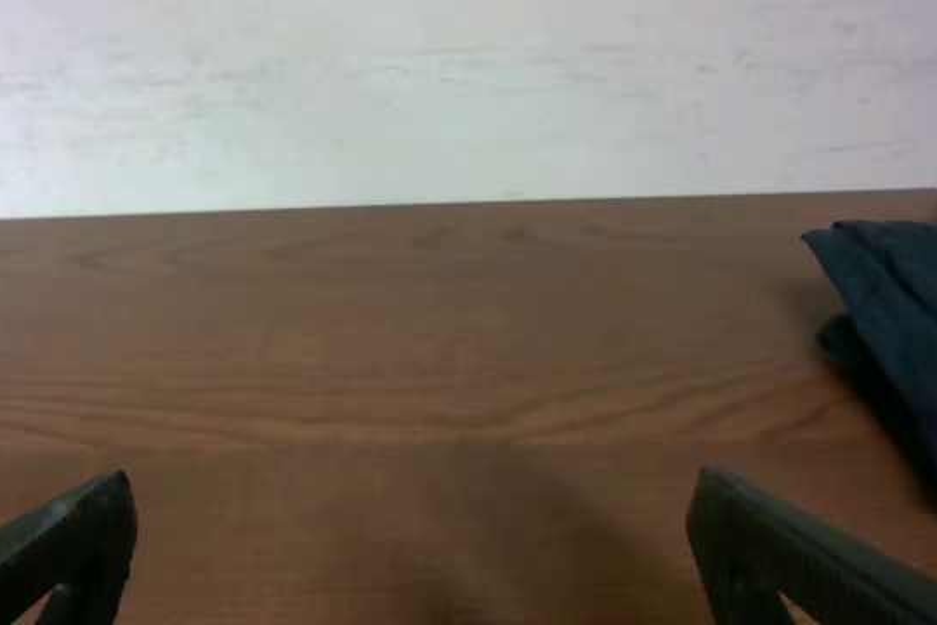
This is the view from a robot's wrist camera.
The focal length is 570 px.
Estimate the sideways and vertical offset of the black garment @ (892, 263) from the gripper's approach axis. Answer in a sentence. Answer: The sideways and vertical offset from the gripper's axis to the black garment @ (892, 263) is 10.8 in right and 1.4 in down.
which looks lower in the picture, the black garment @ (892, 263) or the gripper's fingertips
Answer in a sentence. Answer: In the picture, the gripper's fingertips appear lower than the black garment @ (892, 263).
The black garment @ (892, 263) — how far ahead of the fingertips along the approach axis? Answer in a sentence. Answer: The along-axis distance from the fingertips to the black garment @ (892, 263) works out to 9.1 in.
